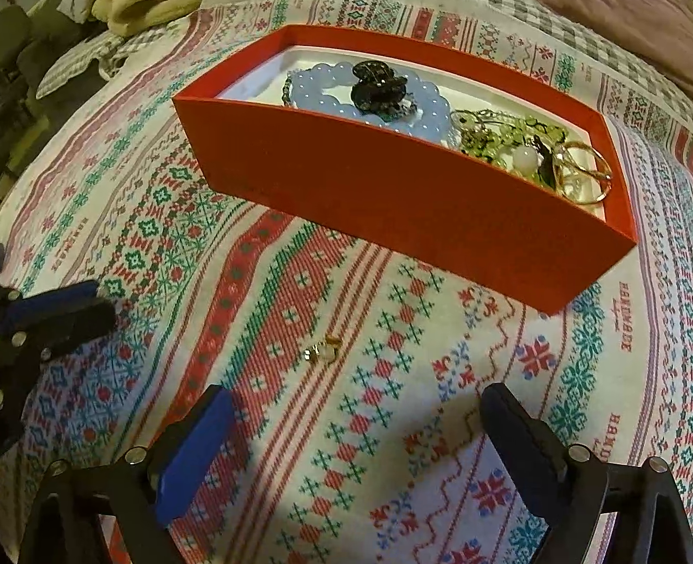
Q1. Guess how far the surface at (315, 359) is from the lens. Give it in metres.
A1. Maybe 0.113 m.

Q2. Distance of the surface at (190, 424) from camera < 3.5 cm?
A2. nope

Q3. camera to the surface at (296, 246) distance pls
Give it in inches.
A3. Roughly 5.2 in from the viewpoint.

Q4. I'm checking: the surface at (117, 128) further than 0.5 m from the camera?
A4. nope

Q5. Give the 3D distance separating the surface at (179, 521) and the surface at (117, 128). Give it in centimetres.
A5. 27.7 cm or so.

